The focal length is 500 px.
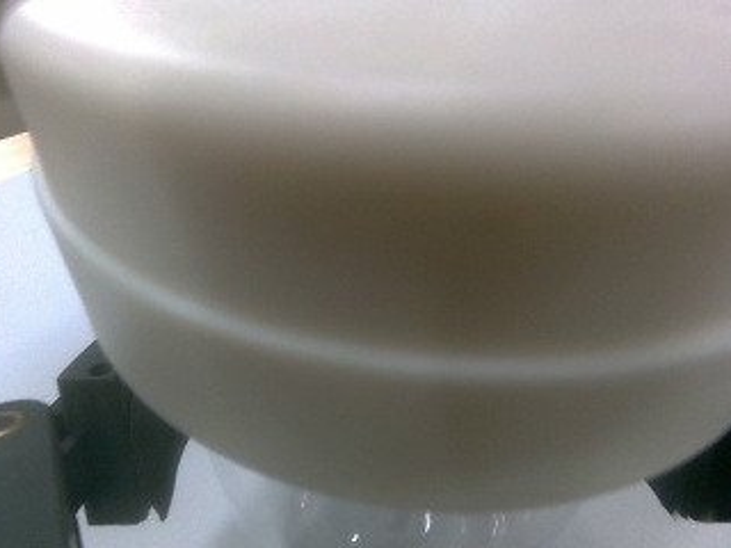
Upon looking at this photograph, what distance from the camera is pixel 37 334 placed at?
160mm

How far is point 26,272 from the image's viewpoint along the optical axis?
182 mm

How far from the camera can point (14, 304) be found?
0.557 ft

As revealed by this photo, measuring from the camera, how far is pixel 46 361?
5.98 inches

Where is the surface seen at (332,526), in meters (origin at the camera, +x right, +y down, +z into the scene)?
(-0.007, 0.056, 0.109)

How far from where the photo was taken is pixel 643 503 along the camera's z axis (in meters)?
0.126

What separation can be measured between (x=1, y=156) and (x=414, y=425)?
13.93 inches

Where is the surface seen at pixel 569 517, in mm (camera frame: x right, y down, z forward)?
(50, 59, 122)

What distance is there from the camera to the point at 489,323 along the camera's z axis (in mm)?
41

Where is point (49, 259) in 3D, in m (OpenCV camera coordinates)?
(-0.124, -0.006, 0.188)

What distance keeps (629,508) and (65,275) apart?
0.645ft

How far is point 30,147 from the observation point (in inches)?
12.00

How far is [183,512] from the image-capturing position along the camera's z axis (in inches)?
4.69

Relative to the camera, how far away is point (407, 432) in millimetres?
40

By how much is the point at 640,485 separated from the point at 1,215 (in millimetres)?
256
